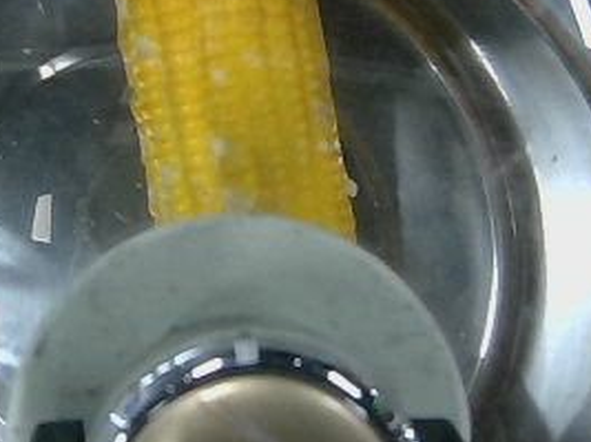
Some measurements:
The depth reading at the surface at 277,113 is 23.4 cm.
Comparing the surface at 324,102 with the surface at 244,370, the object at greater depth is the surface at 324,102.
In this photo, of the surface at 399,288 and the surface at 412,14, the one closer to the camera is the surface at 399,288.
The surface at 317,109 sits 24.2 cm from the camera.
